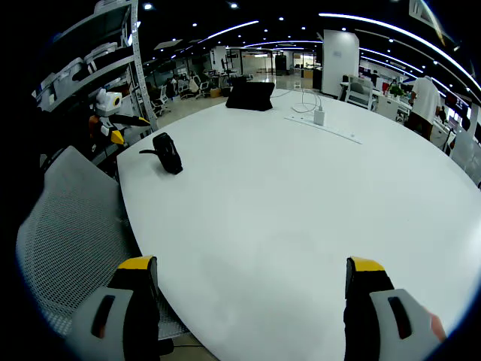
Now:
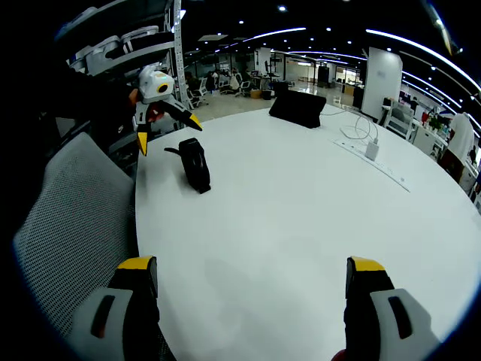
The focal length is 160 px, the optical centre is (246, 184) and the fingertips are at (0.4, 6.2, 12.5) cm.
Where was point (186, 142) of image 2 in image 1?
[158, 137]
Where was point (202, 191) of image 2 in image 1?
[177, 172]
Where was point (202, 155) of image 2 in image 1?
[172, 144]
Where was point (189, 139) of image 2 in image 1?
[160, 134]
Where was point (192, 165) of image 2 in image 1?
[166, 152]
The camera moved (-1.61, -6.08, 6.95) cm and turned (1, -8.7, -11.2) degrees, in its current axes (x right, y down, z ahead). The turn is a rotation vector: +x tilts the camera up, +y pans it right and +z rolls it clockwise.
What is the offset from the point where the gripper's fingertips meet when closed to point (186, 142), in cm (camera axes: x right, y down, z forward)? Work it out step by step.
In image 1: (158, 137)
Lens distortion: too large to triangulate
Depth ≈ 28.9 cm
Right of the camera ≈ -11.7 cm
Down from the camera ≈ -8.3 cm
Offset = (right, down, depth) - fingertips = (-11.7, -8.3, 28.9) - (0.4, 6.2, 12.5) = (-12.1, -14.5, 16.4) cm
Would the fingertips close on that exact spot? no
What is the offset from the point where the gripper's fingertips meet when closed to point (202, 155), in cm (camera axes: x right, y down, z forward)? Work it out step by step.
In image 1: (172, 144)
Lens distortion: too large to triangulate
Depth ≈ 29.2 cm
Right of the camera ≈ -8.4 cm
Down from the camera ≈ -5.6 cm
Offset = (right, down, depth) - fingertips = (-8.4, -5.6, 29.2) - (0.4, 6.2, 12.5) = (-8.8, -11.8, 16.7) cm
Would the fingertips close on that exact spot? no
